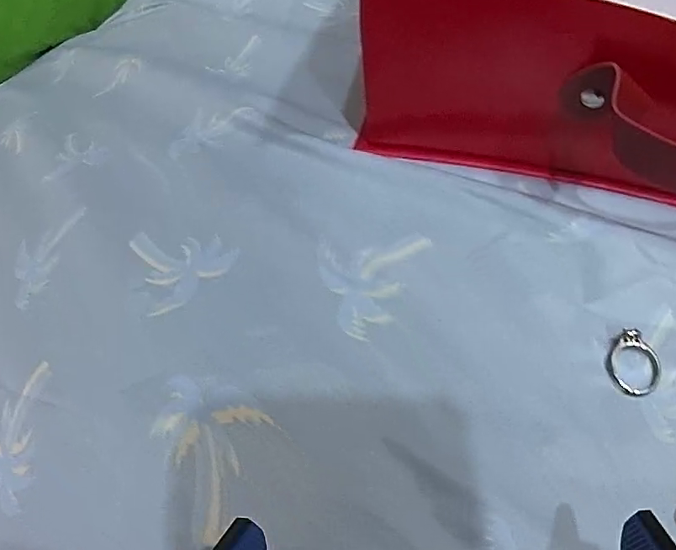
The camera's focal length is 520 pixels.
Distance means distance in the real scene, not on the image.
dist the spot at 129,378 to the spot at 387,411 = 9.5 cm
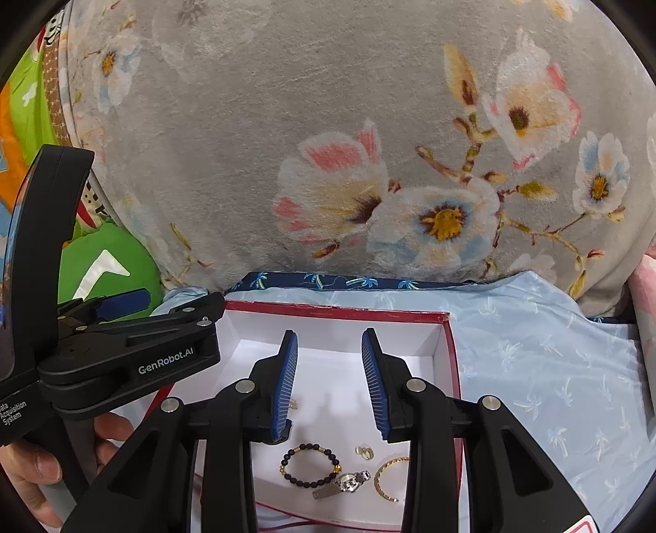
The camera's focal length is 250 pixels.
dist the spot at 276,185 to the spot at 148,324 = 29.9 cm
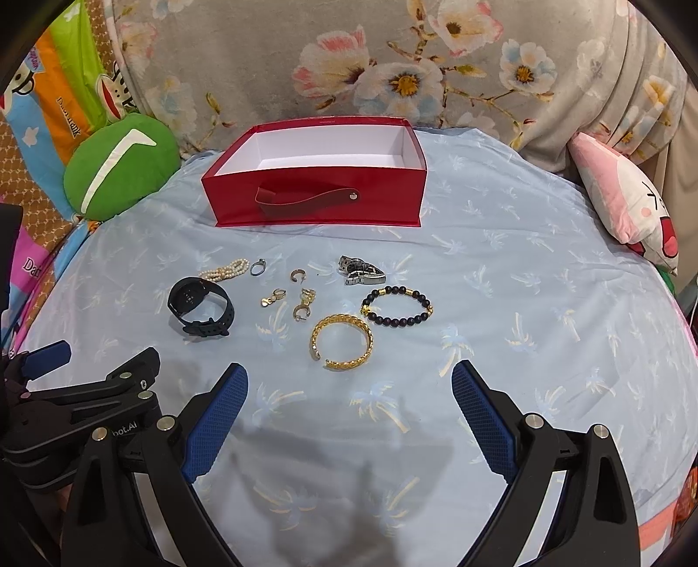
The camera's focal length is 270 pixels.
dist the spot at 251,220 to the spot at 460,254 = 31.5 cm
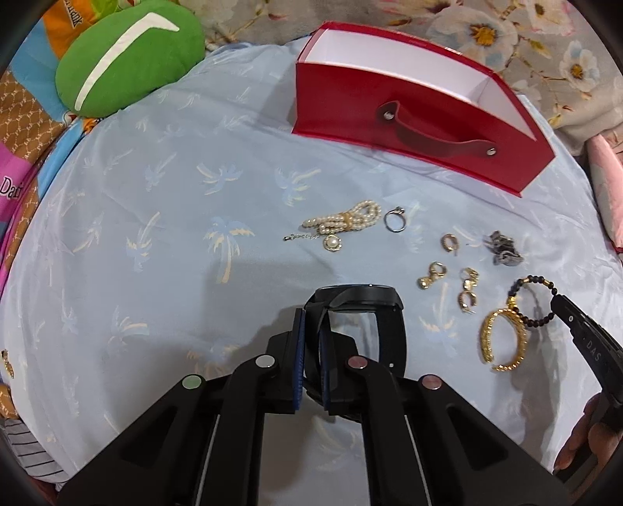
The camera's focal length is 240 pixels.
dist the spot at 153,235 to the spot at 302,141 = 18.0 cm
